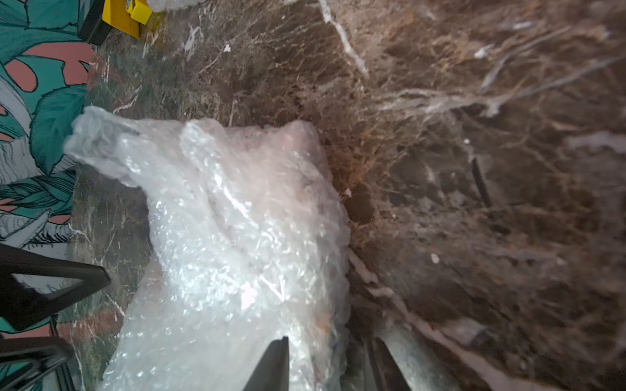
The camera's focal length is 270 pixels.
Q: Pixel x=317, y=56 or pixel x=97, y=20: which one is nearer the camera? Reply in plain English.
A: Pixel x=317, y=56 is nearer.
Q: What distance separates pixel x=408, y=171 from the camera? Reply in plain English.
A: Somewhere near 10.8 centimetres.
Q: For this photo, is pixel x=480, y=43 or pixel x=300, y=116 closer to the camera? Reply in plain English.
A: Pixel x=480, y=43 is nearer the lens.
Q: What's the camera depth reading for pixel x=560, y=348? Reply in plain English.
A: 7.5 centimetres, roughly.
Q: Is the gap between the camera and pixel x=583, y=303 smaller than 4.4 centimetres? (Y/N)
A: N
